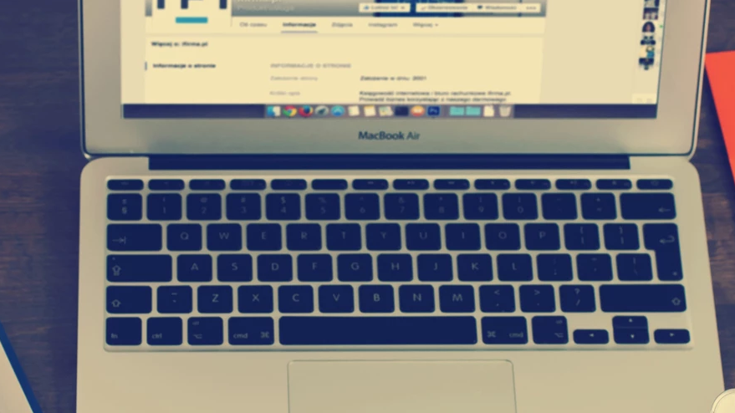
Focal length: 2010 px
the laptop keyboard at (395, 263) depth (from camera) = 933mm.
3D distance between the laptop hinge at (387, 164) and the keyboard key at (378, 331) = 99mm.
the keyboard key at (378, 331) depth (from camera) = 916mm.
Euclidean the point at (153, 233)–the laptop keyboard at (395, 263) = 113mm.
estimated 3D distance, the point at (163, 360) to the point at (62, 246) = 98mm.
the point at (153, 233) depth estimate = 935mm.
